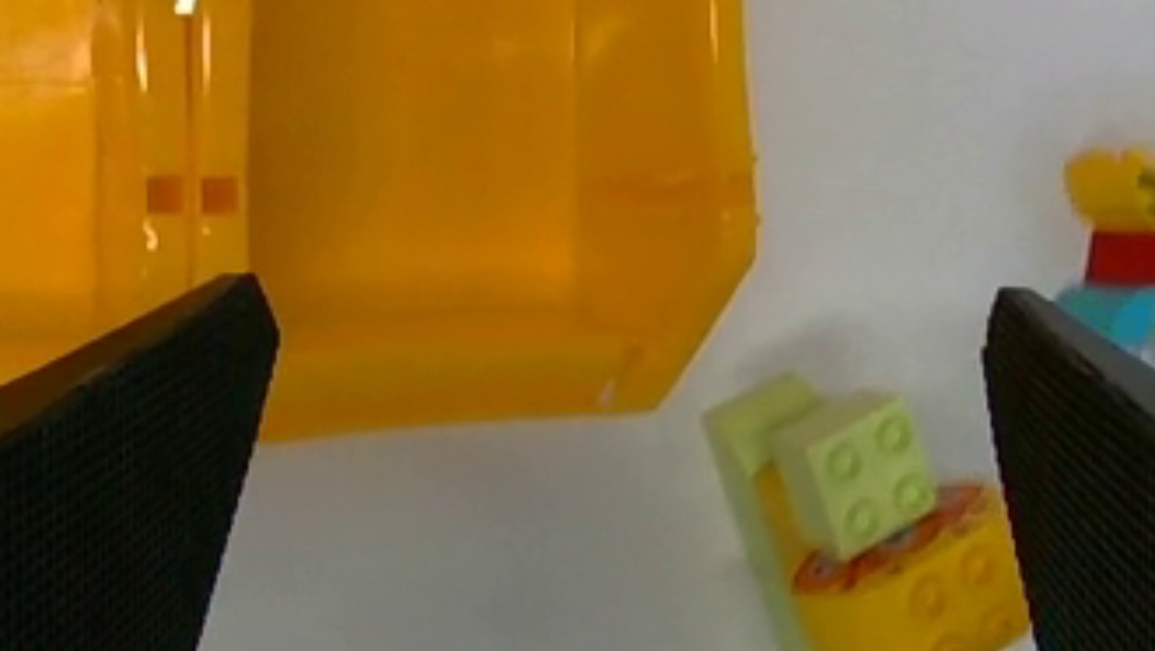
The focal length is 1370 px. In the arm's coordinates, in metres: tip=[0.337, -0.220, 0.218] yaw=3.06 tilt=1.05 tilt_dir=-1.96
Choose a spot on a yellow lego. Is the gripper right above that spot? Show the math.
Yellow lego: at (1118, 187)
Going straight down, the gripper lands at: (267, 281)
Offset right in the image ≈ 0.257 m
Offset up in the image ≈ 0.031 m
Image right, in the arm's axes = (cos(yaw), sin(yaw)) = (cos(3.06), sin(3.06)) = (-0.997, 0.082)
Image up, in the arm's axes = (-sin(yaw), cos(yaw)) = (-0.082, -0.997)
Move = offset right × image right + offset up × image up = 0.257 × (-0.997, 0.082) + 0.031 × (-0.082, -0.997) = (-0.259, -0.010) m
New position = tip + move = (0.337, -0.220) + (-0.259, -0.010) = (0.078, -0.230) m
Distance to move = √((-0.259)² + (-0.010)²) = 0.259 m
Lined up (within 0.02 m)? 0.259 ≥ 0.02, so no
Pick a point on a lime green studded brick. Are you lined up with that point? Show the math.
Lime green studded brick: at (855, 463)
Going straight down, the gripper lands at: (267, 281)
Offset right in the image ≈ 0.137 m
Offset up in the image ≈ -0.044 m
Image right, in the arm's axes = (cos(yaw), sin(yaw)) = (cos(3.06), sin(3.06)) = (-0.997, 0.082)
Image up, in the arm's axes = (-sin(yaw), cos(yaw)) = (-0.082, -0.997)
Move = offset right × image right + offset up × image up = 0.137 × (-0.997, 0.082) + (-0.044) × (-0.082, -0.997) = (-0.133, 0.055) m
New position = tip + move = (0.337, -0.220) + (-0.133, 0.055) = (0.204, -0.165) m
Distance to move = √((-0.133)² + 0.055²) = 0.144 m
Lined up (within 0.02 m)? 0.144 ≥ 0.02, so no
